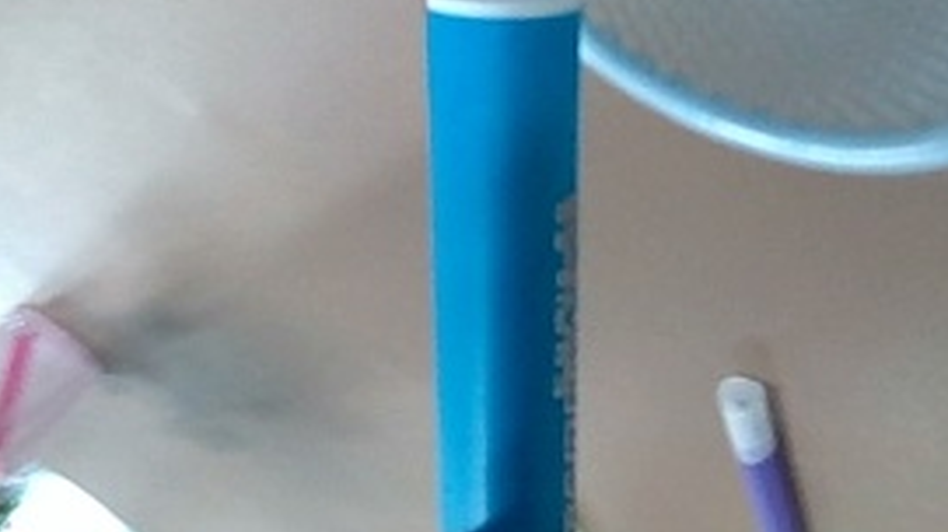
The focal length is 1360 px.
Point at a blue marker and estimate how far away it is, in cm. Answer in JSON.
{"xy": [501, 19], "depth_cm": 12.2}
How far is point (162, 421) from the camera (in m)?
1.042
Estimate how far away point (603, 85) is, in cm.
37.8
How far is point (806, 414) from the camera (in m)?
0.466
